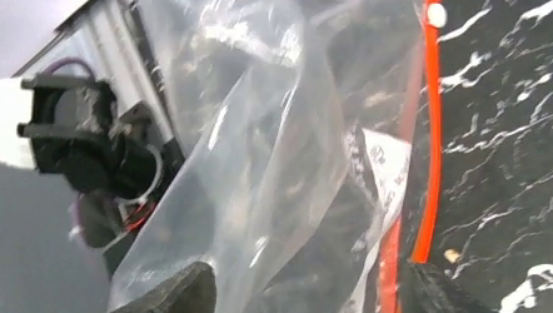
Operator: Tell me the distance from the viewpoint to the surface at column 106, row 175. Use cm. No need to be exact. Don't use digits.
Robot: fifty-one centimetres
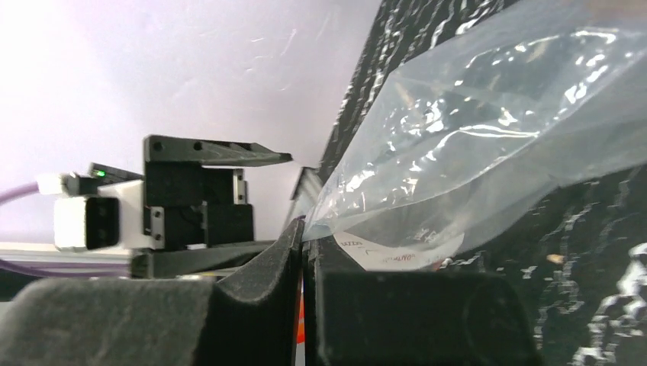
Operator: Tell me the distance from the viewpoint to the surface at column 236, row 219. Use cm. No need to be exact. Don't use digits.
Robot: thirty-one centimetres
